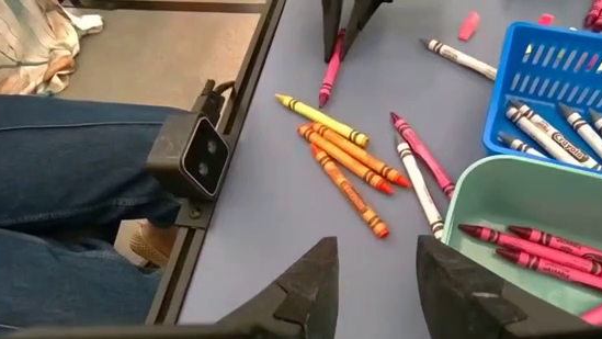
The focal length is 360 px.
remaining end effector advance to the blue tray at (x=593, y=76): 17.1 centimetres
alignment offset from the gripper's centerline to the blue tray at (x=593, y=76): right 16.5 centimetres / up 4.8 centimetres
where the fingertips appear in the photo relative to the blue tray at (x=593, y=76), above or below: below
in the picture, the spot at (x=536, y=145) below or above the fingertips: above
